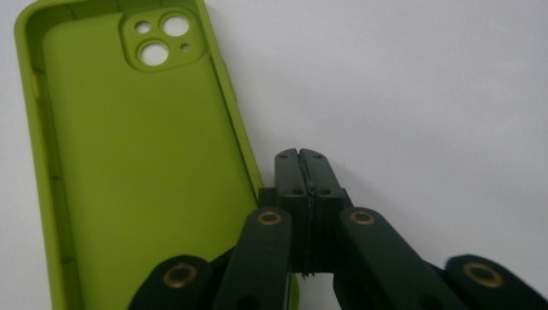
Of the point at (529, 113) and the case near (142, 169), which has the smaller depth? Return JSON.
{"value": "case near (142, 169)"}
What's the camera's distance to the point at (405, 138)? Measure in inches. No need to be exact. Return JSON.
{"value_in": 5}
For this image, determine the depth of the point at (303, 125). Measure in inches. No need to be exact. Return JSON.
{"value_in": 5}
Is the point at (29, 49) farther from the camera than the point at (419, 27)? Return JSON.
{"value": false}
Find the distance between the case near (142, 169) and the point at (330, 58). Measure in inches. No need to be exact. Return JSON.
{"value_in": 4}
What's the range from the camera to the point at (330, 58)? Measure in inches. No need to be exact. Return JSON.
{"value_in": 5}
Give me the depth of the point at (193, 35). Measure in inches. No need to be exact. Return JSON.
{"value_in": 5}
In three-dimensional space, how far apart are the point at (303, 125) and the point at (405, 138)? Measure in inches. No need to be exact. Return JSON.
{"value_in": 2}
